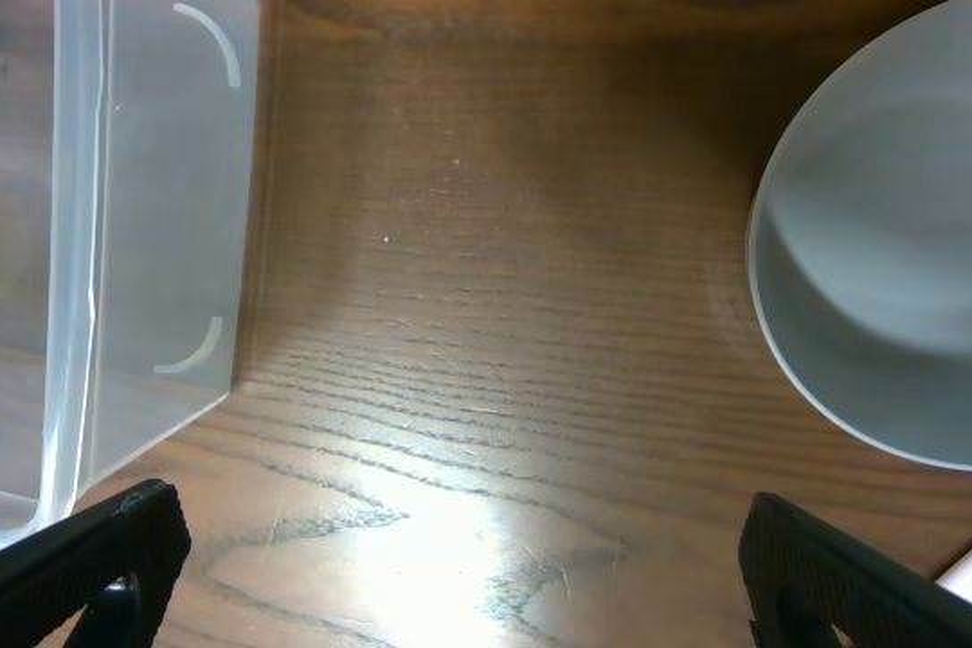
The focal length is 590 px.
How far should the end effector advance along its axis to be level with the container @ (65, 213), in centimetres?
13 centimetres
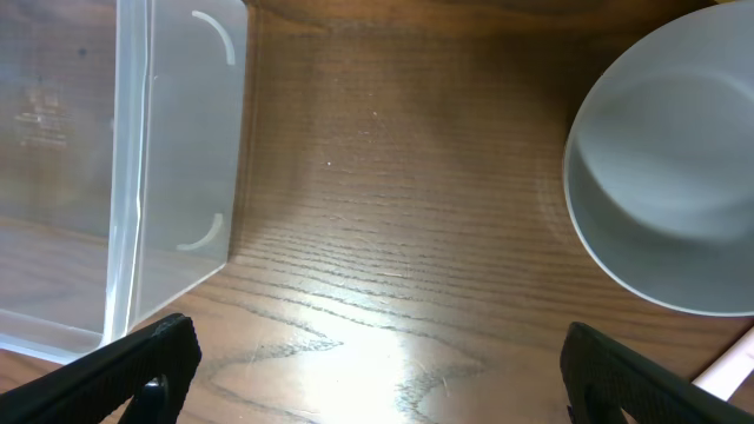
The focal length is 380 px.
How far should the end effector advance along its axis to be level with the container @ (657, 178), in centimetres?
11 centimetres
